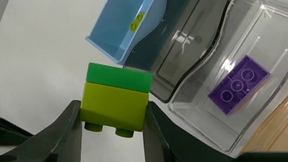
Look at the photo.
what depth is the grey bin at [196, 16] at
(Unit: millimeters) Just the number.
367

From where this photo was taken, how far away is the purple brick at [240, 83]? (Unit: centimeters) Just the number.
29.5

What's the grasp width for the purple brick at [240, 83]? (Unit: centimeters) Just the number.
3.1

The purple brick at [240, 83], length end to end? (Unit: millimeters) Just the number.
63

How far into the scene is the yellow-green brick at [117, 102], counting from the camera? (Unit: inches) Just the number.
5.1

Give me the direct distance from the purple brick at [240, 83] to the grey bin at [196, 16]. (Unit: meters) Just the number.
0.116

